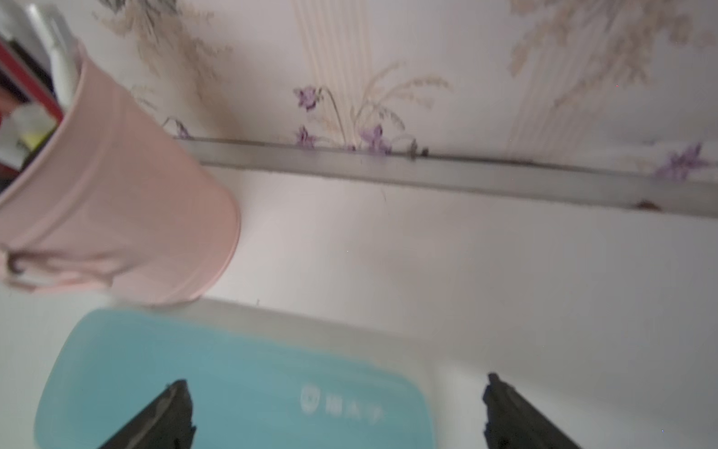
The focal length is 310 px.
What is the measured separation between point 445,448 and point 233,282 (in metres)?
0.14

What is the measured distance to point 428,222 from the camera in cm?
19.7

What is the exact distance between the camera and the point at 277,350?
0.525 ft

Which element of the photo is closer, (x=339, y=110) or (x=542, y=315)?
(x=542, y=315)

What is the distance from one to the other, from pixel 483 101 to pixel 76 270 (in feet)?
0.72

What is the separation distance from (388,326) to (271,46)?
168 mm

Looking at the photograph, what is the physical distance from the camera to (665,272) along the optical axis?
0.17 metres

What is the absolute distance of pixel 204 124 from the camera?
0.25 m

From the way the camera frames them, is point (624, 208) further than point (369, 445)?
Yes

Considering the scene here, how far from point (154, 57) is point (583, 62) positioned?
0.26m

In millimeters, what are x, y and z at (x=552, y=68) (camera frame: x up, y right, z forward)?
(74, 98, 166)

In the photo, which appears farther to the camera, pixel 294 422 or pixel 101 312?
pixel 101 312

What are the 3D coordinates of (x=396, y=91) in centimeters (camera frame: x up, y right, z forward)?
(7.7, 2.2, 19.4)

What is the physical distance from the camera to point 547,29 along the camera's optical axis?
0.496 feet

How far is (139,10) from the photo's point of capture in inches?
7.01

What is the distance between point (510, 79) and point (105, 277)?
22.4cm

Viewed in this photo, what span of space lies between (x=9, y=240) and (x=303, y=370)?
0.414 ft

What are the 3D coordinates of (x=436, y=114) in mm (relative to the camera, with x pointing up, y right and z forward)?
(66, 49, 201)

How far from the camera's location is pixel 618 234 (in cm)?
17.9

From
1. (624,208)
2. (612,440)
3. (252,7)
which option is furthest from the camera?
(624,208)

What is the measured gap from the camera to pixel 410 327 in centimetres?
16.2

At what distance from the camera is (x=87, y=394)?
0.568 ft

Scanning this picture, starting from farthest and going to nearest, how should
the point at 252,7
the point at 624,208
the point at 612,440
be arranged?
the point at 624,208 → the point at 252,7 → the point at 612,440
